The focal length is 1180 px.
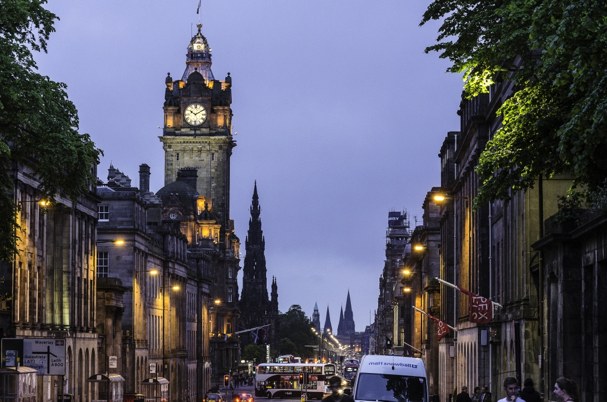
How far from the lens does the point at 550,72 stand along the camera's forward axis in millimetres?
24594

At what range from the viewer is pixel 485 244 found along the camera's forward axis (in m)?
58.8

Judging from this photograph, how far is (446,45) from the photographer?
2955cm

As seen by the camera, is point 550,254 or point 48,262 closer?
point 550,254

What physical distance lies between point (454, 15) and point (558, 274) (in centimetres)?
987

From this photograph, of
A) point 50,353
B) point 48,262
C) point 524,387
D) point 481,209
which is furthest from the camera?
point 48,262

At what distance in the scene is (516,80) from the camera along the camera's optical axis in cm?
2730

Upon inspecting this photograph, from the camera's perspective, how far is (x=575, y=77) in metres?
20.2

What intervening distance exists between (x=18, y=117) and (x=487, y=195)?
13.7 meters

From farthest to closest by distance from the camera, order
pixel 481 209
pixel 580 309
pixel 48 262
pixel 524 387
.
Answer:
pixel 48 262
pixel 481 209
pixel 580 309
pixel 524 387

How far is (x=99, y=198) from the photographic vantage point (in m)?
79.8

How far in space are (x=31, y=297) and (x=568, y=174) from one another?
33.1m

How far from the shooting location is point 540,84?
26500 mm

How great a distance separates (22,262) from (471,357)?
80.7 ft

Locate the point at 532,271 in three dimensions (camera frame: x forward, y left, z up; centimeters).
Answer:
(4388, -855, -262)

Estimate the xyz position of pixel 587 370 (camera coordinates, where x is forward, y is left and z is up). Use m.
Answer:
(32.97, -7.97, -4.75)

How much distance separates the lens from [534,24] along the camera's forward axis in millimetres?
20844

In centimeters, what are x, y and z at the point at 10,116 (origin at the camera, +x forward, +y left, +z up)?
(3406, 849, 245)

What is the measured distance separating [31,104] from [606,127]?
61.2 feet

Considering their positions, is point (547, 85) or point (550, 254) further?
point (550, 254)

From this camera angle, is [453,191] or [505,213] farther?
[453,191]

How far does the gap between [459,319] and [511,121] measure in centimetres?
4679

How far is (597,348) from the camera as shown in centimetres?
3175
